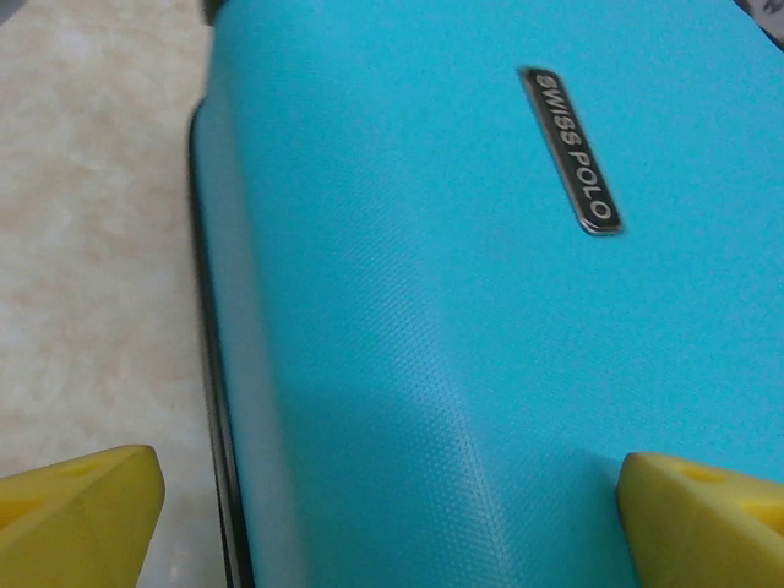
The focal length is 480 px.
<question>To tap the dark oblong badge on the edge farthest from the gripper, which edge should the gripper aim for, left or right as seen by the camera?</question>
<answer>right</answer>
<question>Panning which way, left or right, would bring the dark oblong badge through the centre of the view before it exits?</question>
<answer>right</answer>
